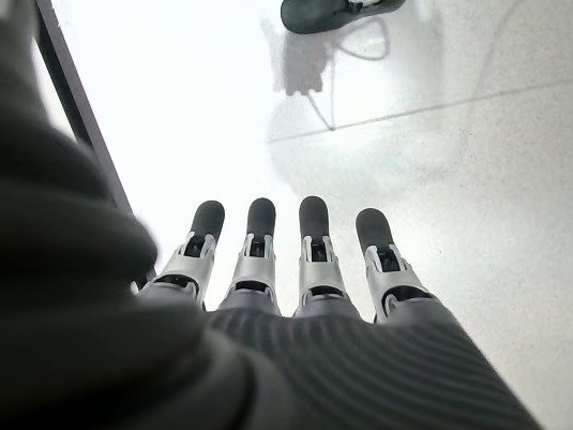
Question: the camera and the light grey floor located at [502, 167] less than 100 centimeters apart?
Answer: Yes

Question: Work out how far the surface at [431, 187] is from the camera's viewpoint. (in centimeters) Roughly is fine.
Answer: The depth is 54 centimeters.

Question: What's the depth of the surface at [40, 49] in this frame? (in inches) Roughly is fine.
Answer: Roughly 18 inches from the viewpoint.

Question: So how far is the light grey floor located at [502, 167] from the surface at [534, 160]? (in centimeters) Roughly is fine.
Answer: It comes to 4 centimeters.

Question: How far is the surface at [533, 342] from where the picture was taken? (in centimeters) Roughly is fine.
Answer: 63 centimeters or so.

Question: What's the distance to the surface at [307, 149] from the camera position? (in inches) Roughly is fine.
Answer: Somewhere near 22 inches.

